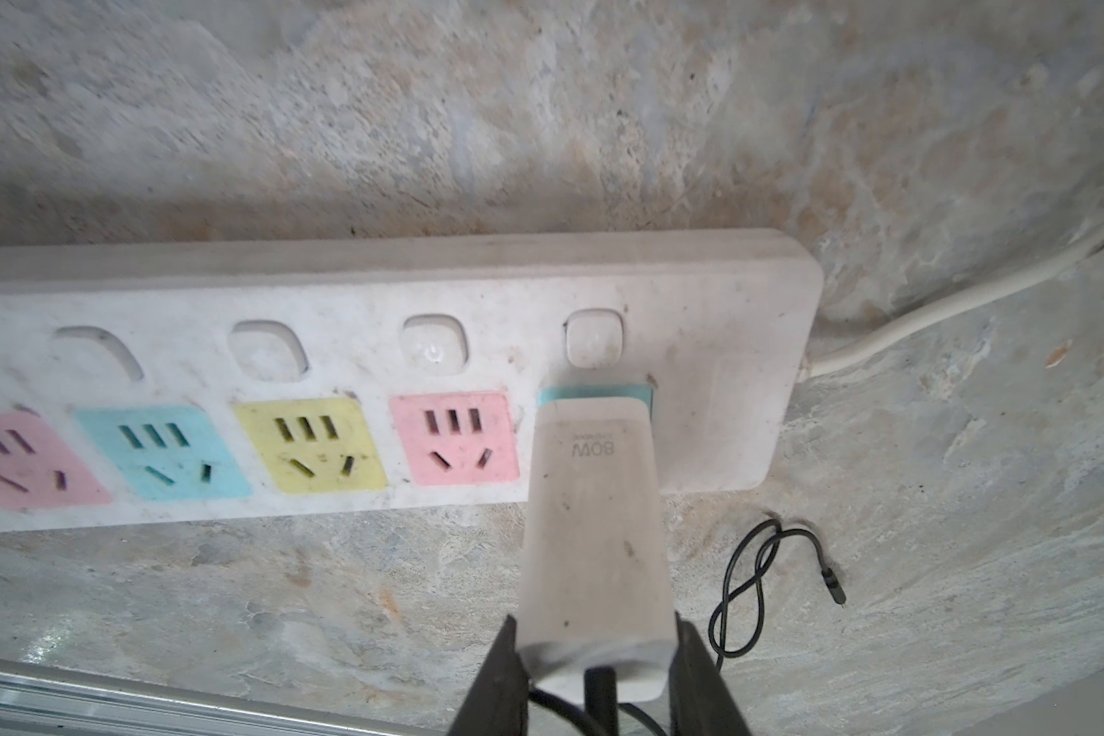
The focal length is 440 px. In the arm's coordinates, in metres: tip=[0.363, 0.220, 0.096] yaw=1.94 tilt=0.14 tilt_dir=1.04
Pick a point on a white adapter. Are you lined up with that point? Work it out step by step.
White adapter: pixel (594, 586)
Spot straight below the gripper: (605, 642)
Gap right in the picture ≈ -0.003 m
Gap up in the picture ≈ 0.018 m
Picture right, in the arm's axes = (cos(yaw), sin(yaw)) = (cos(1.94), sin(1.94)) = (-0.361, 0.933)
Picture up, in the arm's axes = (-sin(yaw), cos(yaw)) = (-0.933, -0.361)
Move = gap right · picture right + gap up · picture up = -0.003 · (-0.361, 0.933) + 0.018 · (-0.933, -0.361) = (-0.016, -0.009) m
New position = tip + move = (0.363, 0.220) + (-0.016, -0.009) = (0.347, 0.211) m
Length of the move = √((-0.016)² + (-0.009)²) = 0.018 m
Lined up (within 0.02 m)? 0.018 < 0.02, so yes
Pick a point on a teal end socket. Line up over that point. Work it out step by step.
Teal end socket: pixel (598, 391)
Spot straight below the gripper: (605, 642)
Gap right in the picture ≈ 0.002 m
Gap up in the picture ≈ 0.027 m
Picture right, in the arm's axes = (cos(yaw), sin(yaw)) = (cos(1.94), sin(1.94)) = (-0.361, 0.933)
Picture up, in the arm's axes = (-sin(yaw), cos(yaw)) = (-0.933, -0.361)
Move = gap right · picture right + gap up · picture up = 0.002 · (-0.361, 0.933) + 0.027 · (-0.933, -0.361) = (-0.026, -0.008) m
New position = tip + move = (0.363, 0.220) + (-0.026, -0.008) = (0.337, 0.212) m
Length of the move = √((-0.026)² + (-0.008)²) = 0.027 m
Lined up already (within 0.02 m)? 0.027 ≥ 0.02, so no
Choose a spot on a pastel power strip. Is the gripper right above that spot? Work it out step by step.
Pastel power strip: pixel (247, 378)
Spot straight below the gripper: (605, 642)
Gap right in the picture ≈ -0.090 m
Gap up in the picture ≈ 0.035 m
Picture right, in the arm's axes = (cos(yaw), sin(yaw)) = (cos(1.94), sin(1.94)) = (-0.361, 0.933)
Picture up, in the arm's axes = (-sin(yaw), cos(yaw)) = (-0.933, -0.361)
Move = gap right · picture right + gap up · picture up = -0.090 · (-0.361, 0.933) + 0.035 · (-0.933, -0.361) = (0.000, -0.097) m
New position = tip + move = (0.363, 0.220) + (0.000, -0.097) = (0.363, 0.123) m
Length of the move = √(0.000² + (-0.097)²) = 0.097 m
Lined up (within 0.02 m)? 0.097 ≥ 0.02, so no
